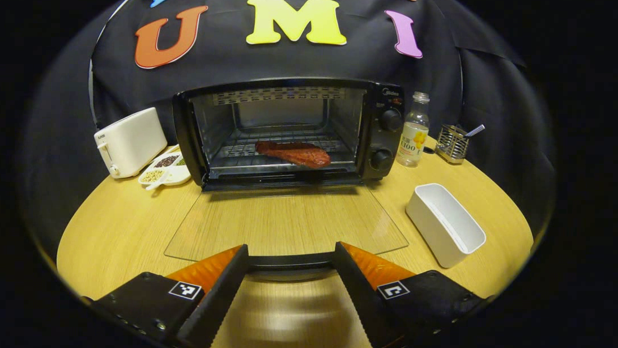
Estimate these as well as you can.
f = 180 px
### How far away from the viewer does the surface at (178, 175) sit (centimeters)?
30.1 cm

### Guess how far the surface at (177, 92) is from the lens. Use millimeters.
417 mm

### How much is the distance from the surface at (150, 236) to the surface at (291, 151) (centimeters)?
27.1 cm

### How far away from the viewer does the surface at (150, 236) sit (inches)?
7.0 in

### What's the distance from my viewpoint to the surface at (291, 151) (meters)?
0.270 m

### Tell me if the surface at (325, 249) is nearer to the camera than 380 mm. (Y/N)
Y

